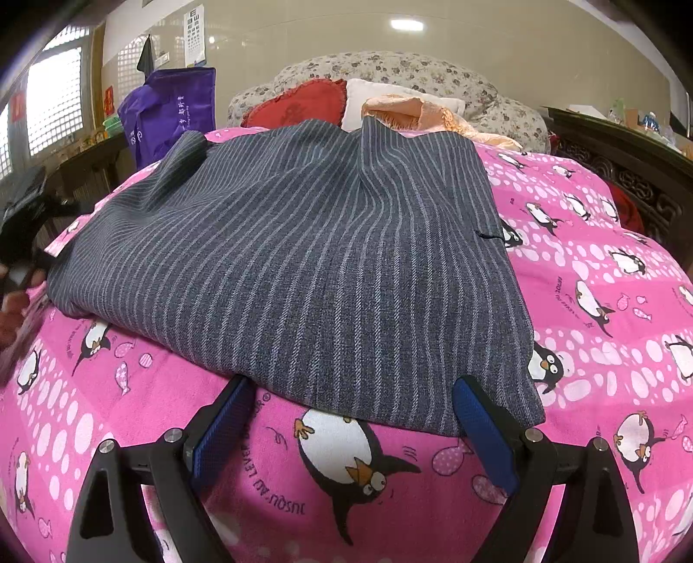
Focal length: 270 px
The red cushion at [299, 104] has a depth from the camera of 719 millimeters.
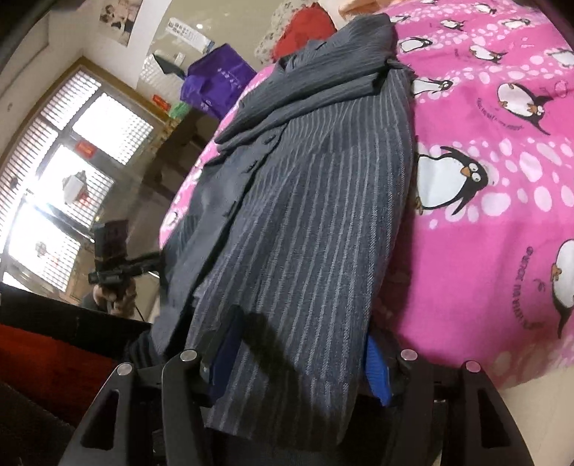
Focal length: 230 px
The purple bag at [215, 81] has a depth from the camera of 799 millimeters.
